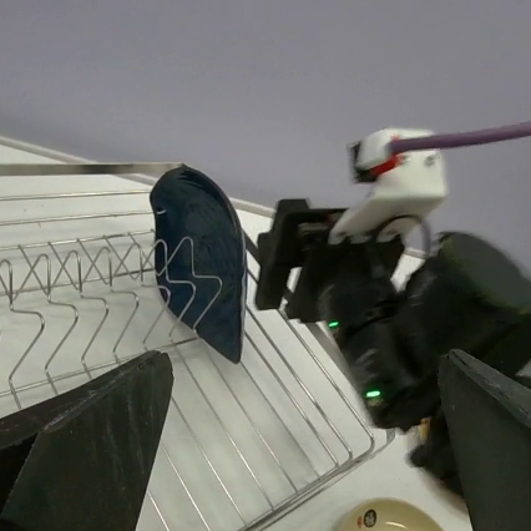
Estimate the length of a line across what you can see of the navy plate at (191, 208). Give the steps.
Physical size ≈ 17.5 cm
Edge pixels: (194, 170), (206, 340)
Size in the image = √((206 − 194)² + (340 − 170)²) = 170 px
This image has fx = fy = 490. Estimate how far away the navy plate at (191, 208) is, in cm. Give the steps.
Depth = focal length × physical size ÷ size in the image = 490 × 17.5 ÷ 170 = 50.4 cm
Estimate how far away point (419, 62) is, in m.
0.68
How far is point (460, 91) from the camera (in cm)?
71.7
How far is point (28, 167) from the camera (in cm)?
45.9
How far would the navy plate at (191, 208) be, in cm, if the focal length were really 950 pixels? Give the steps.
Depth = focal length × physical size ÷ size in the image = 950 × 17.5 ÷ 170 = 97.8 cm
